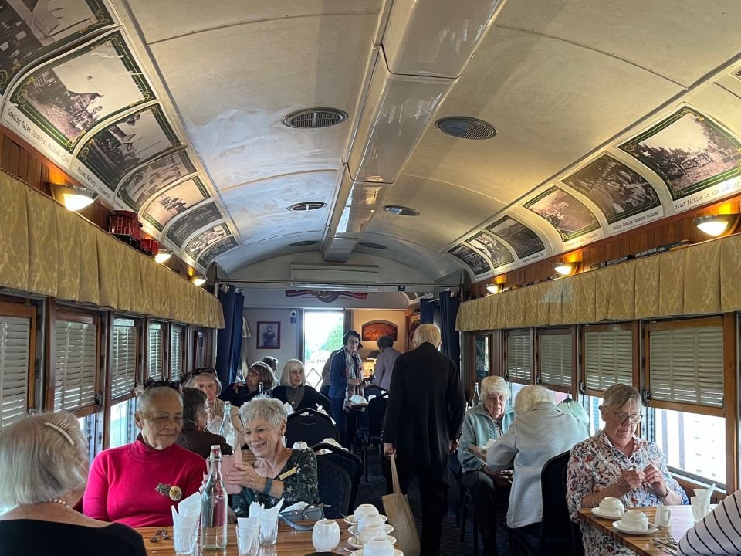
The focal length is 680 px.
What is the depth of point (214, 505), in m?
2.580
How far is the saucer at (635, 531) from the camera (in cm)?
304.1
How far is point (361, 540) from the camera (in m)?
2.662
